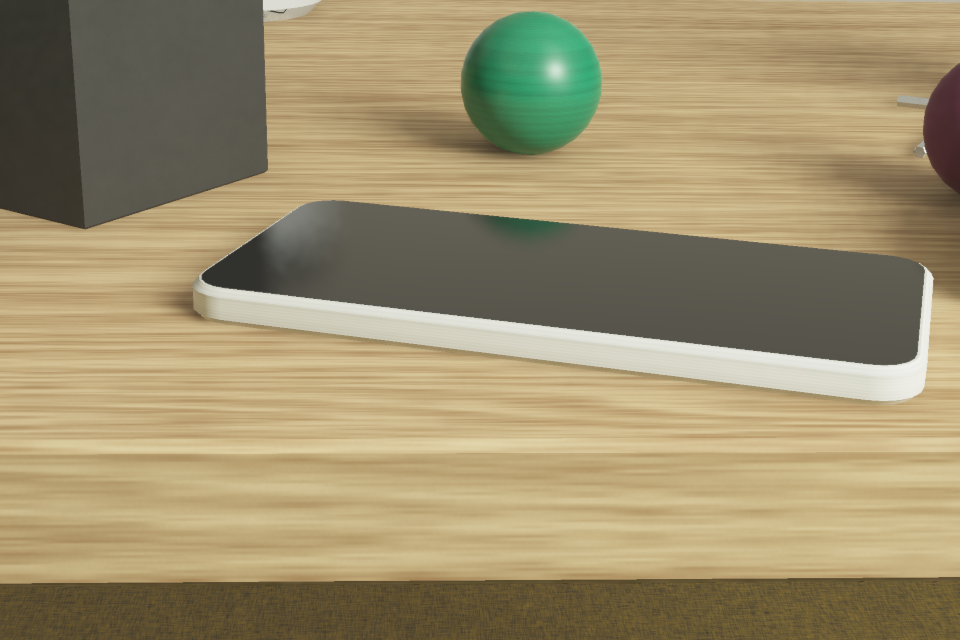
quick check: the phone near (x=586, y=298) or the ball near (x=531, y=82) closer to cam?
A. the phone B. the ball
A
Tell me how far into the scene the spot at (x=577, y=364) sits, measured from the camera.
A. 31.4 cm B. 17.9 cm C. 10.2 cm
A
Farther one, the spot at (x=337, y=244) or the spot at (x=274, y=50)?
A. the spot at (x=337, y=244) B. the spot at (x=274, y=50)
B
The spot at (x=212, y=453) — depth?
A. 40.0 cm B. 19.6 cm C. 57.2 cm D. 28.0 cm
D
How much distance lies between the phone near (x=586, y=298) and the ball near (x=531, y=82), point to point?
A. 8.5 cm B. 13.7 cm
B
